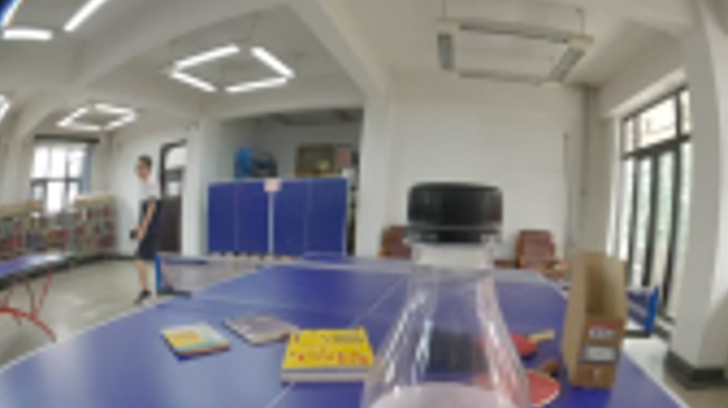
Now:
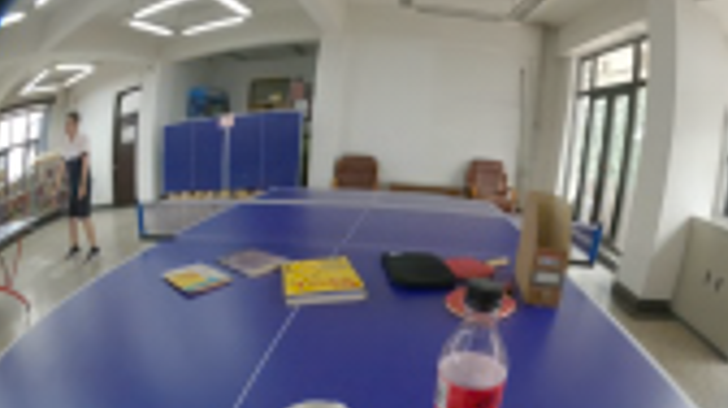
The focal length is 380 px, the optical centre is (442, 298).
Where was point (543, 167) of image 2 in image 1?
[592, 236]
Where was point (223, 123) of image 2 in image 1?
[268, 187]
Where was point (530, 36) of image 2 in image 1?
[572, 99]
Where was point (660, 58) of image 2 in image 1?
[701, 106]
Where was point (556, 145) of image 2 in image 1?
[604, 211]
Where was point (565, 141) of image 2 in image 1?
[612, 206]
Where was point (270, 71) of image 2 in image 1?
[317, 137]
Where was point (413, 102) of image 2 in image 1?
[459, 171]
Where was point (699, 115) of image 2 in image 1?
out of view
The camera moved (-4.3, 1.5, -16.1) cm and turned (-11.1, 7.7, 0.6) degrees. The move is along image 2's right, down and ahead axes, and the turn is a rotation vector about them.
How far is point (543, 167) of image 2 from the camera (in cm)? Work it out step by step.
Match in image 1: (592, 236)
Lens distortion: too large to triangulate
Estimated depth ≈ 621.4 cm
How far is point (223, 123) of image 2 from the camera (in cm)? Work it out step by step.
Match in image 1: (268, 187)
Lens distortion: too large to triangulate
Estimated depth ≈ 531.4 cm
